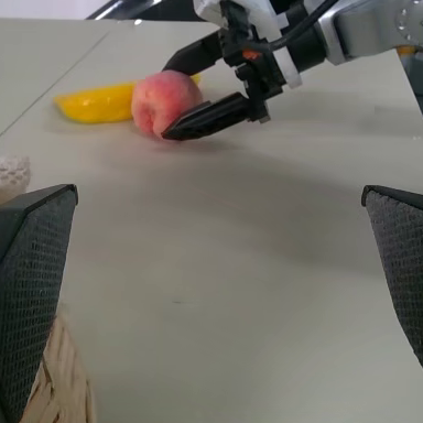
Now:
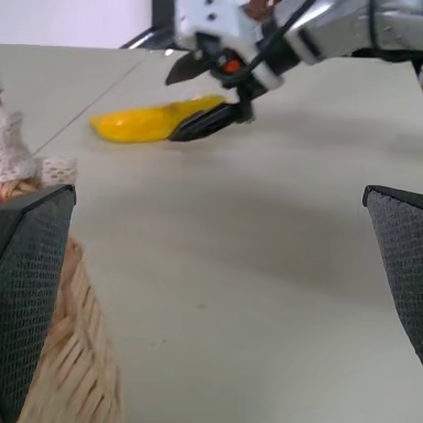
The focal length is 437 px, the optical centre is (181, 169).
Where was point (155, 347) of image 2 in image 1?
[130, 350]
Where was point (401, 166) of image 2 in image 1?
[381, 140]
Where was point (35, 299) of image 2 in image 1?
on the gripper
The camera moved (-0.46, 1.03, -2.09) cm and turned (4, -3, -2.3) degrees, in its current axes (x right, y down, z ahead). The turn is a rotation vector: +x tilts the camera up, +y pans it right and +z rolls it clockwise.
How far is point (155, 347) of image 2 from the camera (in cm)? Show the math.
In image 1: (130, 350)
Lens distortion: small
With the camera's turn undone = (130, 350) rotated by (-4, 3, 2.3) degrees = (144, 384)
Disparity in y = 384 − 347 = 37 px
Pixels from centre = 384 − 169 = 215 px
Depth = (focal length × move down − pixels from centre × move ahead) ÷ disparity = (437 × 1.03 − 215 × (-2.09)) ÷ 37 = (450.11 − (-449.35)) ÷ 37 = 899.46 ÷ 37 = 24.3 cm
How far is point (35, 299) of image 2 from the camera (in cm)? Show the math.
In image 1: it moves with the camera, so can't triangulate
Depth ≈ 7.9 cm
